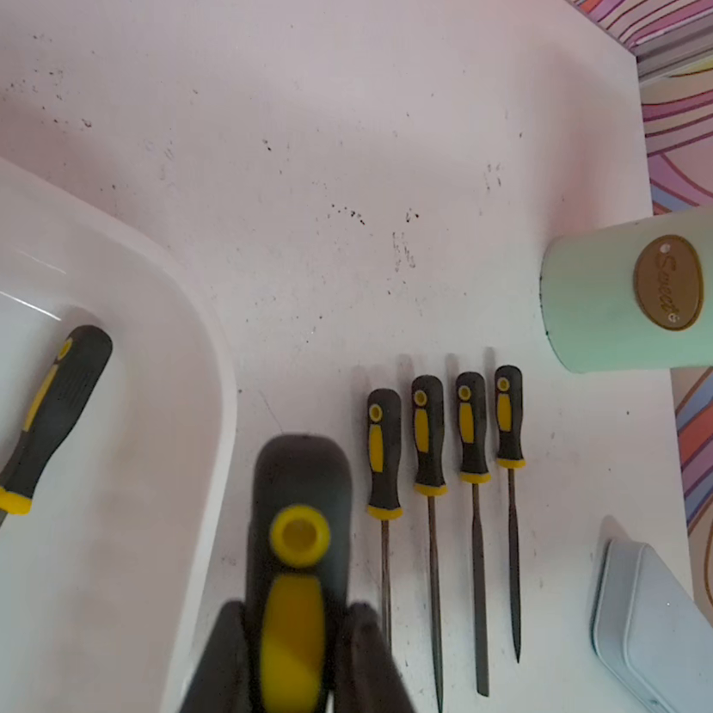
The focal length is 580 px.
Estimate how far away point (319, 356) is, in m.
0.296
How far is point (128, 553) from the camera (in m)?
0.203
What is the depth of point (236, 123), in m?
0.279
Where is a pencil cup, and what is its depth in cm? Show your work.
Position in the image: (691, 287)
Edge pixels: (678, 212), (698, 365)
Span in the image = √((698 − 678)² + (365 − 212)²) = 154 px
Physical span ≈ 9.6 cm
Distance from the camera = focal length × physical span / span in the image = 580 × 9.6 / 154 = 36.2 cm
